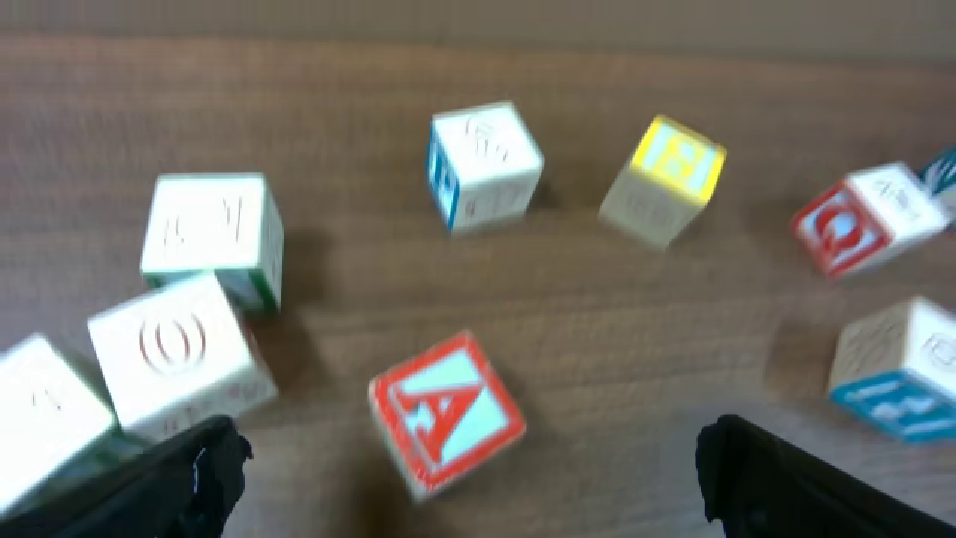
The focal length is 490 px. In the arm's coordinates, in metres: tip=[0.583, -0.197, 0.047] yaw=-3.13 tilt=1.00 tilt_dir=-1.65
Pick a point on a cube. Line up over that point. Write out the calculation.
Cube: at (445, 411)
Going straight down, the gripper lands at: (456, 466)
Gap right in the picture ≈ -0.004 m
Gap up in the picture ≈ 0.013 m
Picture right, in the arm's axes = (cos(yaw), sin(yaw)) = (cos(-3.13), sin(-3.13)) = (-1.000, -0.012)
Picture up, in the arm's axes = (-sin(yaw), cos(yaw)) = (0.012, -1.000)
Move = gap right × picture right + gap up × picture up = -0.004 × (-1.000, -0.012) + 0.013 × (0.012, -1.000) = (0.004, -0.013) m
Target = tip + move = (0.583, -0.197) + (0.004, -0.013) = (0.587, -0.210) m
Distance to move = √(0.004² + (-0.013)²) = 0.014 m
Already lined up (within 0.02 m)? 0.014 < 0.02, so yes
